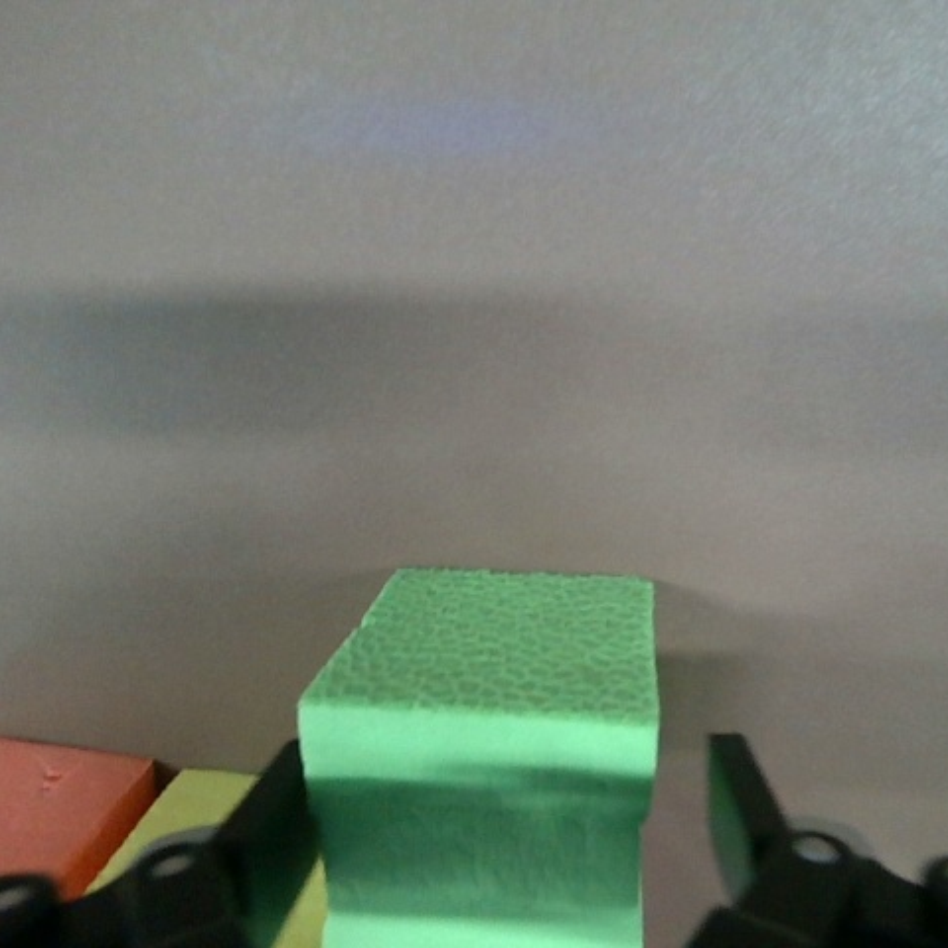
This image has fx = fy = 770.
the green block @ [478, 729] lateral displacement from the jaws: left by 4 mm
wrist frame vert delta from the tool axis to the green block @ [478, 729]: up by 24 mm
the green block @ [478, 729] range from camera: 121 mm
